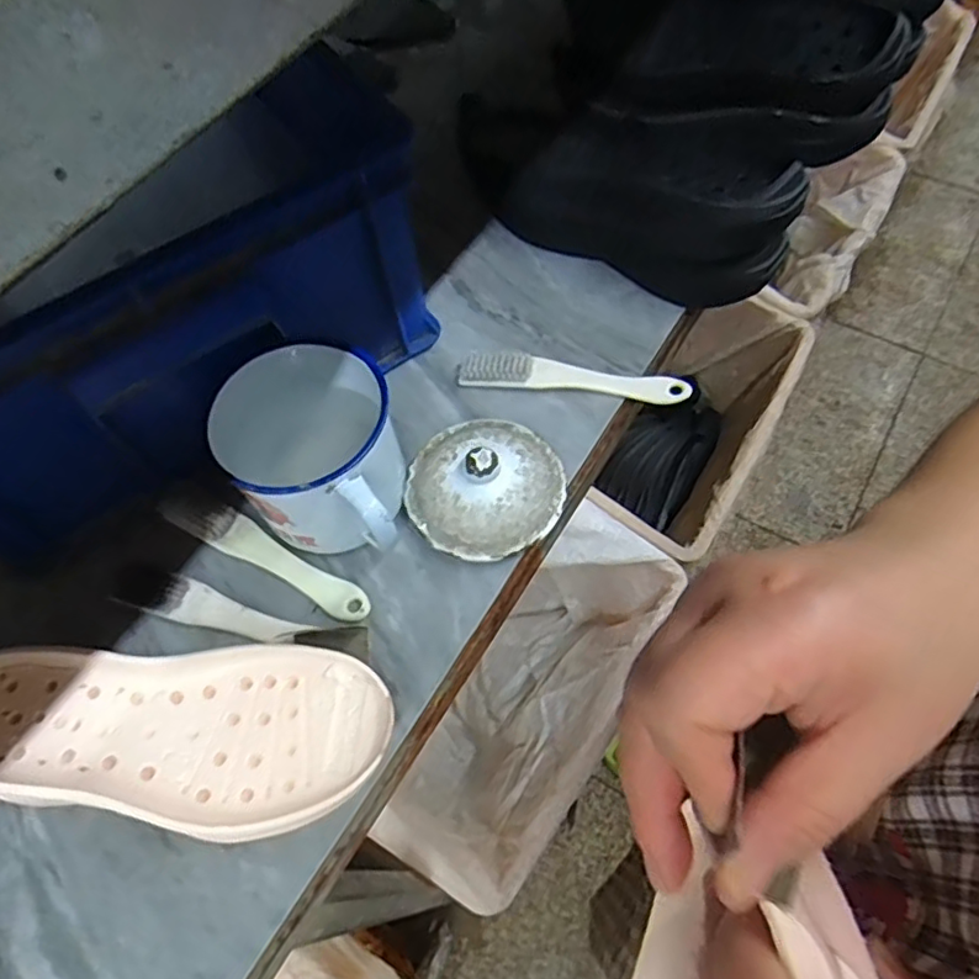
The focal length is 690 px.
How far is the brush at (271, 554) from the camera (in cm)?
44.2
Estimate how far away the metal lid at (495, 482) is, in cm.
44.4
